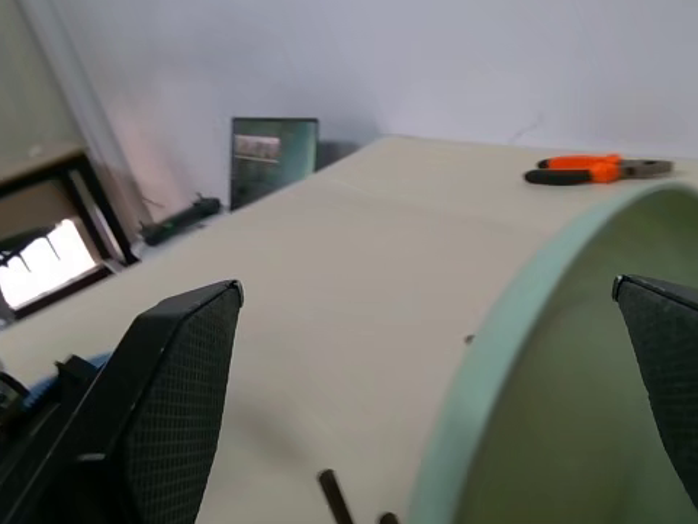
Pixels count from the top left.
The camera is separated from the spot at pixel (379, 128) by 89 centimetres.
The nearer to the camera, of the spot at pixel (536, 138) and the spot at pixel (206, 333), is the spot at pixel (206, 333).
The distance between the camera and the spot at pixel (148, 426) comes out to 7 centimetres.
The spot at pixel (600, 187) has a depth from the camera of 55 centimetres.
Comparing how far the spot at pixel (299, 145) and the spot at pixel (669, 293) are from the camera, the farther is the spot at pixel (299, 145).
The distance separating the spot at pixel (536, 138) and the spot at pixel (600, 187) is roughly 16 centimetres.
